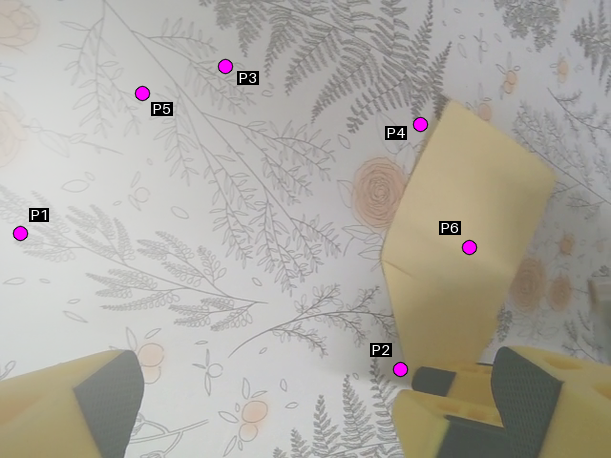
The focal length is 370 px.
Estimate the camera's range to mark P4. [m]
The distance from the camera to mark P4 is 0.217 meters.
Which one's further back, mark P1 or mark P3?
Of mark P1 and mark P3, the more remote from the camera is mark P3.
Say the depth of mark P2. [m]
Looking through the camera, mark P2 is about 0.218 meters away.
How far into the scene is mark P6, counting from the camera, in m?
From the lens, mark P6 is about 0.238 meters away.
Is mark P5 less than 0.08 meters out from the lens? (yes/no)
no
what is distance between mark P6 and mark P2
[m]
distance from mark P6 to mark P2 is roughly 0.088 meters
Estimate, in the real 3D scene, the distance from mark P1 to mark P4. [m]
The vector from mark P1 to mark P4 has a length of 0.200 meters.
